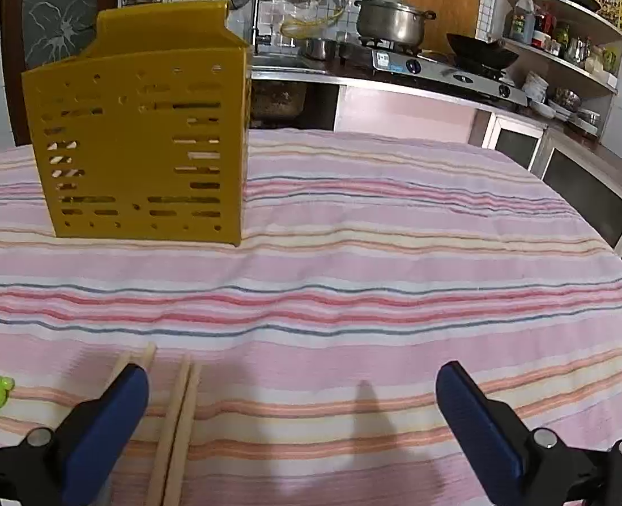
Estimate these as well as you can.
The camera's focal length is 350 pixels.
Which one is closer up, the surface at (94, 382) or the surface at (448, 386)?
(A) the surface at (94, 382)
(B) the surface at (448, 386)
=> B
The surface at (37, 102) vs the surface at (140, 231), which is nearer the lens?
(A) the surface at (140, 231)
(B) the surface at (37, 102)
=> B
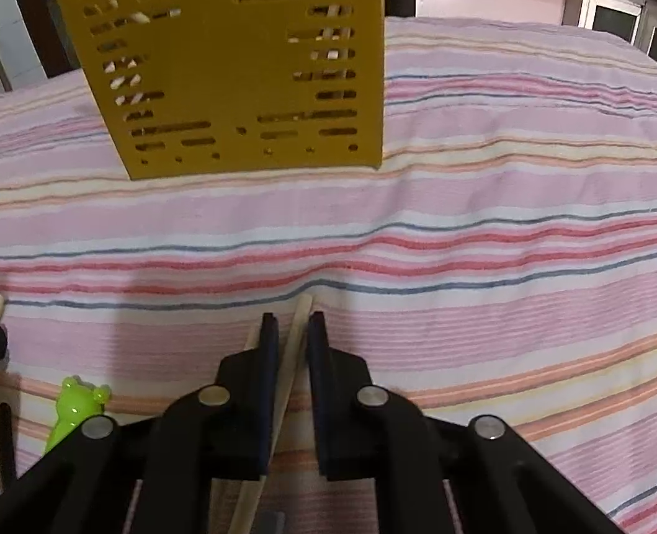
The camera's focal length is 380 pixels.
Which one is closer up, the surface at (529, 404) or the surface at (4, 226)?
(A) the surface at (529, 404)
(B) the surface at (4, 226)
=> A
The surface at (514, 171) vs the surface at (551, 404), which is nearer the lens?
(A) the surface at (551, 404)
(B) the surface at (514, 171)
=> A
